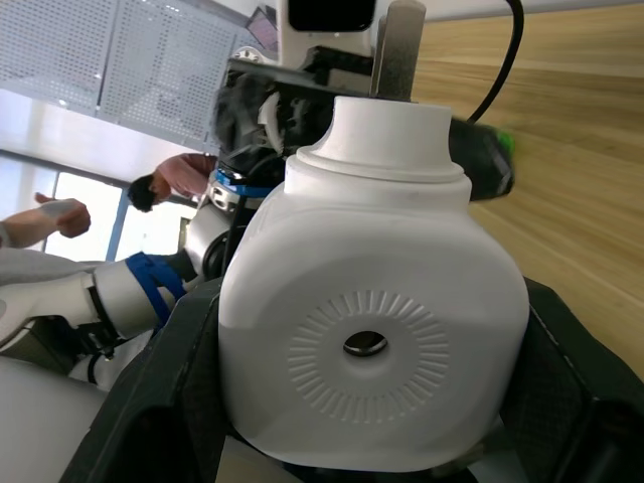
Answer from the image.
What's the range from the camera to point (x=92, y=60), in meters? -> 1.194 m
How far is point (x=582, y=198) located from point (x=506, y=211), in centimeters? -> 6.7 cm
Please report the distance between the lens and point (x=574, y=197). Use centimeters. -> 30.5 cm
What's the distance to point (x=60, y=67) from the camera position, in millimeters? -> 1180 mm
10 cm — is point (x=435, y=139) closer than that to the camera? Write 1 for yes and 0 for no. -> 1
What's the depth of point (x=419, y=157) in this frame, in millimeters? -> 69 mm
